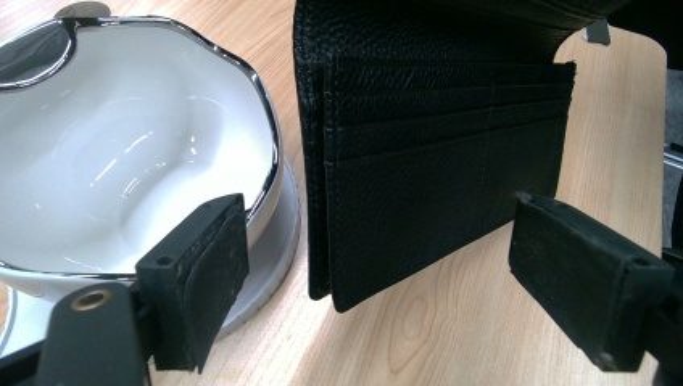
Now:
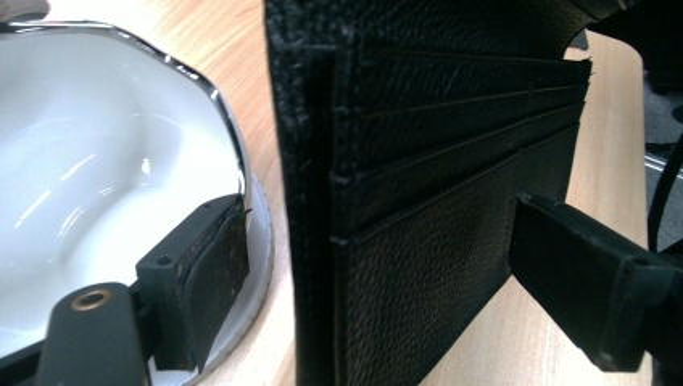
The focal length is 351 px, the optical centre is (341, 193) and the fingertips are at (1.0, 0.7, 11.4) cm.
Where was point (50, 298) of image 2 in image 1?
[111, 250]
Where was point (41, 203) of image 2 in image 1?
[109, 169]
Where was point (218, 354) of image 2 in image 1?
[234, 319]
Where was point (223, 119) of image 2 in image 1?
[262, 101]
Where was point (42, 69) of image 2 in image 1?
[116, 57]
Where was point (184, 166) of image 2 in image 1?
[226, 146]
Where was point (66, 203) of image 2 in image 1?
[129, 172]
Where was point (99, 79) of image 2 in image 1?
[159, 66]
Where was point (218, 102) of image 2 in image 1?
[257, 85]
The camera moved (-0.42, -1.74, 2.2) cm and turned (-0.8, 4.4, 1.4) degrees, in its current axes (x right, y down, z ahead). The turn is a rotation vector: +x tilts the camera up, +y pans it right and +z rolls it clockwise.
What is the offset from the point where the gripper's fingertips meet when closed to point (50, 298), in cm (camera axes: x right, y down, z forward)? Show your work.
Same point in image 1: (111, 250)
Lens distortion: small
With the camera's turn undone = (111, 250) rotated by (0.8, -4.4, -1.4) degrees = (72, 254)
Disparity in y = 254 - 298 = -44 px
Pixels from centre = 254 - 193 = 61 px
Depth = (focal length * move down - pixels from centre * move ahead) / disparity = (351 * (-1.74) - 61 * 2.2) / (-44) = (-610.74 - 134.2) / (-44) = -744.94 / (-44) = 16.9 cm
Right of the camera: about -14.2 cm
Down from the camera: about 5.1 cm
From the fingertips = (right, down, depth) - fingertips = (-14.2, 5.1, 16.9) - (1.0, 0.7, 11.4) = (-15.2, 4.4, 5.5) cm
Between the fingers? no
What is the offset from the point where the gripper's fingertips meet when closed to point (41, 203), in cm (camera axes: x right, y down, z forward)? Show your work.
Same point in image 1: (109, 169)
Lens distortion: small
With the camera's turn undone = (109, 169) rotated by (0.8, -4.4, -1.4) degrees = (67, 169)
Disparity in y = 169 - 203 = -34 px
Pixels from centre = 169 - 193 = -24 px
Depth = (focal length * move down - pixels from centre * move ahead) / disparity = (351 * (-1.74) - (-24) * 2.2) / (-34) = (-610.74 - (-52.8)) / (-34) = -557.94 / (-34) = 16.4 cm
Right of the camera: about -14.2 cm
Down from the camera: about 0.5 cm
From the fingertips = (right, down, depth) - fingertips = (-14.2, 0.5, 16.4) - (1.0, 0.7, 11.4) = (-15.2, -0.2, 5.0) cm
Between the fingers? no
